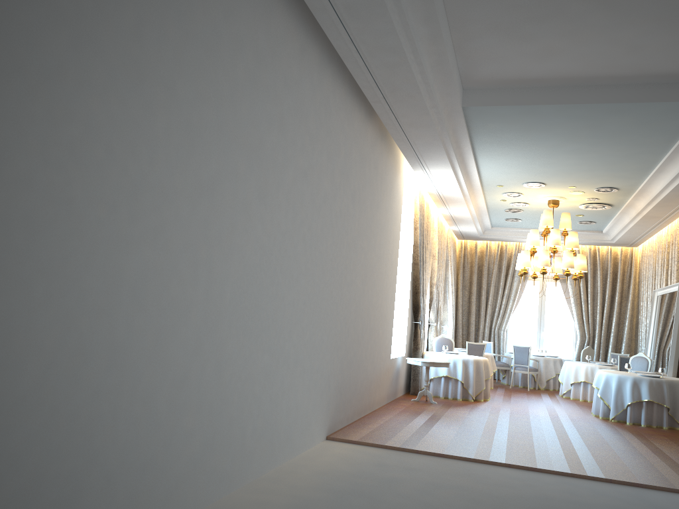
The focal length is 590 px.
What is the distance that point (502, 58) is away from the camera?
6.85m

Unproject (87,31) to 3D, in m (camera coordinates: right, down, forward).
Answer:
(-1.24, -1.10, 2.89)

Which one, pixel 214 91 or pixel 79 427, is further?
pixel 214 91

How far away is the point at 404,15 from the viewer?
5219 millimetres

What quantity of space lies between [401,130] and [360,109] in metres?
0.81

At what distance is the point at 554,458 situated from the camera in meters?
6.79

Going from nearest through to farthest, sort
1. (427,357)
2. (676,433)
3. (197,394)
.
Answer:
(197,394) < (676,433) < (427,357)

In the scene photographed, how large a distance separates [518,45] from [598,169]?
4.48 metres

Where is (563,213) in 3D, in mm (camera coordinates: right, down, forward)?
(4754, -864, 12455)

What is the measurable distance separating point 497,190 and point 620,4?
686 centimetres

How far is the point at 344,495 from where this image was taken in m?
4.84

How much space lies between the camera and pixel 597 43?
6306 mm

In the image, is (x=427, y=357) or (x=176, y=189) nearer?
(x=176, y=189)

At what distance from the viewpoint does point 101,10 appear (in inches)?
117

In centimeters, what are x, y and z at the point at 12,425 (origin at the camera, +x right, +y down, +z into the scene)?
(-143, 75, 258)

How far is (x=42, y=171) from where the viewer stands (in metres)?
2.67

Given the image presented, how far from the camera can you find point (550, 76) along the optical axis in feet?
23.7

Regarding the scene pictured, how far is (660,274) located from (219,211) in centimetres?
1288

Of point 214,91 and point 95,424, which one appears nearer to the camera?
point 95,424

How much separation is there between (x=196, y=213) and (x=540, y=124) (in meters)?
5.88

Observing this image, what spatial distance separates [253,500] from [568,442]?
5.12 metres

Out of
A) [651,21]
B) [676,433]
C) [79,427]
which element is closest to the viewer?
[79,427]

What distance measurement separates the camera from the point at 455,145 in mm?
9169
